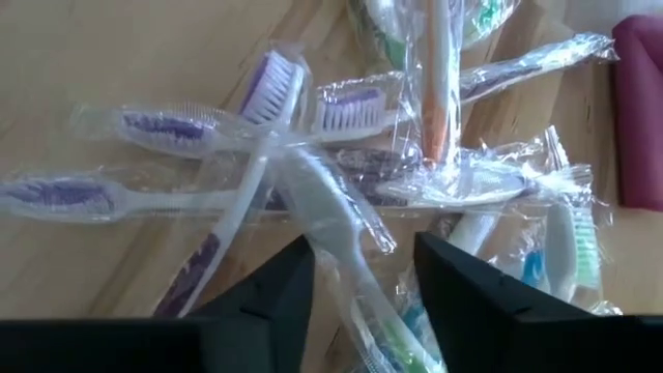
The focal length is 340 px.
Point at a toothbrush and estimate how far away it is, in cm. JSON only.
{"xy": [67, 200], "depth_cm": 10.1}
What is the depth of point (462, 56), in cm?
16.5
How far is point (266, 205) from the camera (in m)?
0.11
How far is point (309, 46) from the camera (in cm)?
14.4
